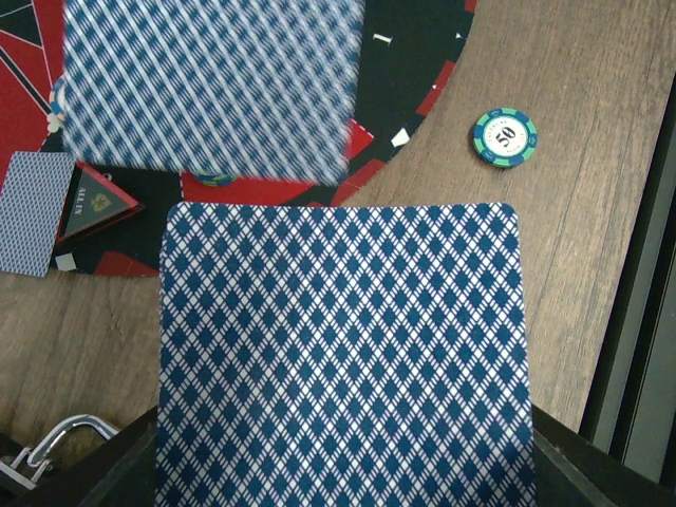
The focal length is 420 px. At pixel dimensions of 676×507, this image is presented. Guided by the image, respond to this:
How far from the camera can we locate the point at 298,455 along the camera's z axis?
61mm

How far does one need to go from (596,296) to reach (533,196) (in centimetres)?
7.1

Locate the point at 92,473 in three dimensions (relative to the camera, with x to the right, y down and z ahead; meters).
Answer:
(-0.035, 0.030, 0.057)

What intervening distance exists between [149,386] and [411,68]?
27.1cm

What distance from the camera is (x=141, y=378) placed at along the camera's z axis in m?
0.26

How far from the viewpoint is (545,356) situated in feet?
0.81

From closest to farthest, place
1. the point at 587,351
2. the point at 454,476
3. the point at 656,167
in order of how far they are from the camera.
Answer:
1. the point at 454,476
2. the point at 587,351
3. the point at 656,167

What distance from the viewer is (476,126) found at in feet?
0.88

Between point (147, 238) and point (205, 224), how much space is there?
22.9 cm

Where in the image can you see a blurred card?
[207,90]

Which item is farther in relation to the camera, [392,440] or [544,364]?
[544,364]

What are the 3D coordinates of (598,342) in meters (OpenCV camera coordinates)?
(0.153, 0.051, 0.246)

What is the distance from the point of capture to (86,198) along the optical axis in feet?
0.91

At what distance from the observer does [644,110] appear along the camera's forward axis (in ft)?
0.88

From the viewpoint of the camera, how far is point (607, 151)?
26.5 cm

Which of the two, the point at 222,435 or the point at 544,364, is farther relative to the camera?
the point at 544,364

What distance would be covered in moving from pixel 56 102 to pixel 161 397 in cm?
29.7

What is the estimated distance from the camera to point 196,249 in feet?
0.23
